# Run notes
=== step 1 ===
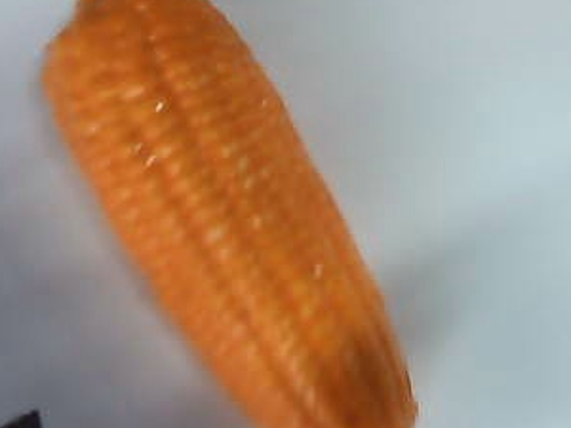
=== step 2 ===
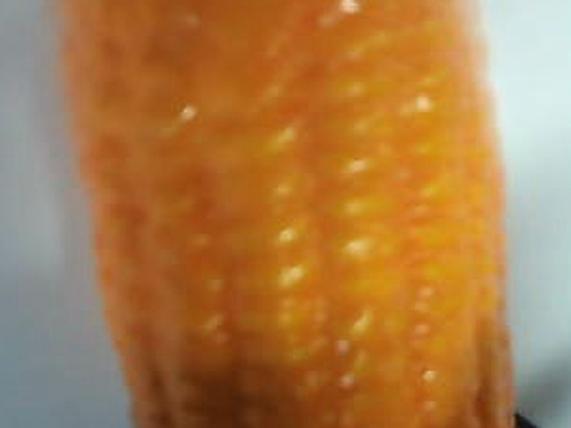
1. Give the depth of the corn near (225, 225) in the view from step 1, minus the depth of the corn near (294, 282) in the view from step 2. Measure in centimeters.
10.0 centimeters
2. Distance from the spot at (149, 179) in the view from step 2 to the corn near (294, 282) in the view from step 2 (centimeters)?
1.8 centimeters
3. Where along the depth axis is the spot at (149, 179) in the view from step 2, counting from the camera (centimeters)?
9.0 centimeters
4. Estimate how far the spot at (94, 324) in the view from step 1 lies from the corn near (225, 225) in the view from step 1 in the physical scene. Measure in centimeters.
6.8 centimeters
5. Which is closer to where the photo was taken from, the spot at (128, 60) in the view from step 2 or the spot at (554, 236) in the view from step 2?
the spot at (128, 60) in the view from step 2
